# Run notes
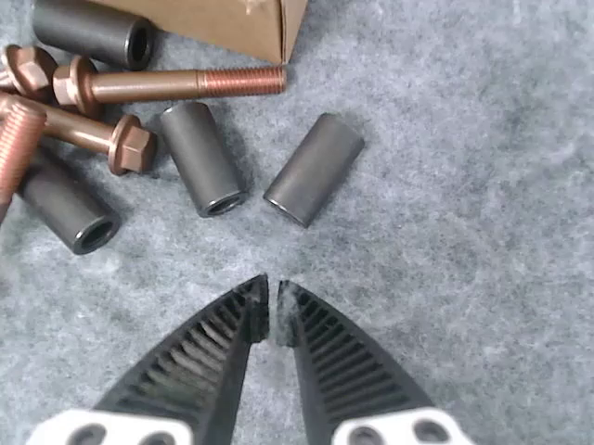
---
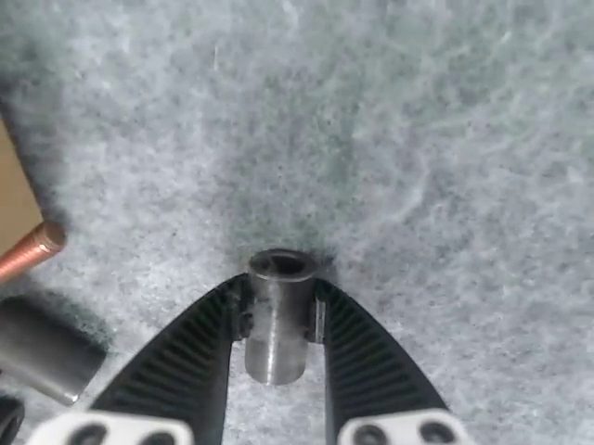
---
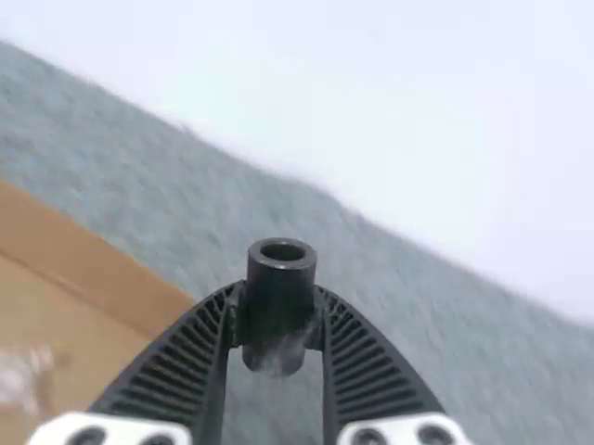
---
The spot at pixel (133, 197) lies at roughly 26.9 centimeters from the camera.
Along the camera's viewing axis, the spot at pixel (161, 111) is 33.2 centimeters out.
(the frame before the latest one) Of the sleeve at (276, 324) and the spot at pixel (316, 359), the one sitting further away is the spot at pixel (316, 359).
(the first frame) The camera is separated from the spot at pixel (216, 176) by 13.1 centimeters.
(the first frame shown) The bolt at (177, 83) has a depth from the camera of 14.1 centimeters.
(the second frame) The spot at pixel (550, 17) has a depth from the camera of 9.1 centimeters.
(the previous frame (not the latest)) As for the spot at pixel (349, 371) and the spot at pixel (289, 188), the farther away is the spot at pixel (289, 188).
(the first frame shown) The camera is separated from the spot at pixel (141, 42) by 14.5 centimeters.
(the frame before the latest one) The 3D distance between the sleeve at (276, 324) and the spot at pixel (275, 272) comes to 1.4 centimeters.
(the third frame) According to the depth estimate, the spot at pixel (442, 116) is 33.4 centimeters from the camera.
